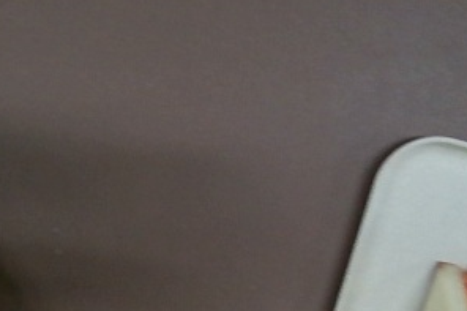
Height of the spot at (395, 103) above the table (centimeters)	0.0
